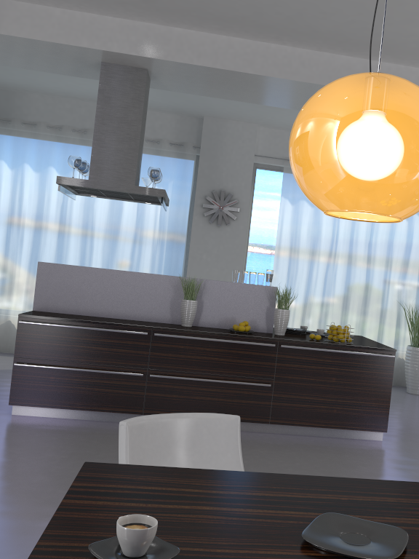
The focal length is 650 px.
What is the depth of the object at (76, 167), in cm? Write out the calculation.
Edge pixels: (74, 155), (74, 178)
Actual span ≈ 20.8 cm
Apparent span = 178 - 155 = 23 px
Depth = focal length × actual span / apparent span = 650 × 20.8 / 23 = 587.8 cm
